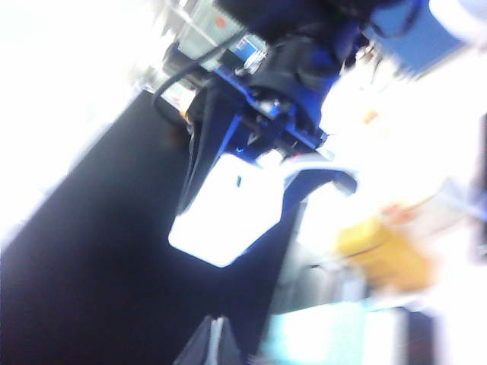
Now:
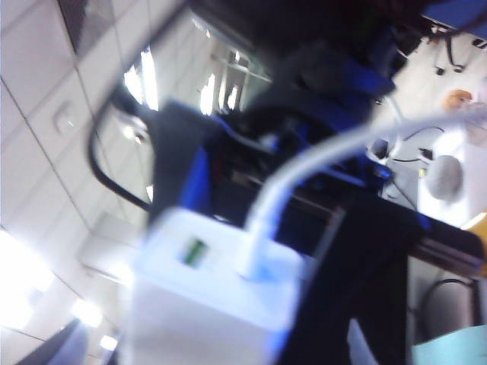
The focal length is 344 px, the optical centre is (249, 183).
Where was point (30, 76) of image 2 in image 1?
out of view
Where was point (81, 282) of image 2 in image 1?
out of view
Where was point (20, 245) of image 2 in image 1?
out of view
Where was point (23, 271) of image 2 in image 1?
out of view
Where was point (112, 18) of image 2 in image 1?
out of view
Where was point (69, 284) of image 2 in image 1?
out of view
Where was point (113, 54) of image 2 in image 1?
out of view
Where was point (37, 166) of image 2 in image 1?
out of view
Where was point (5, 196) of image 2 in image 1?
out of view
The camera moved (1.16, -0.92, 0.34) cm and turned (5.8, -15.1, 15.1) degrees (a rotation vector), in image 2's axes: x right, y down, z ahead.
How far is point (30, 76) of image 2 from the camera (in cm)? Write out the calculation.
Match in image 1: out of view, so can't triangulate
Depth: about 189.1 cm
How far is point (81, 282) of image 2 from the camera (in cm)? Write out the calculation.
Match in image 1: out of view, so can't triangulate
Depth: about 325.5 cm
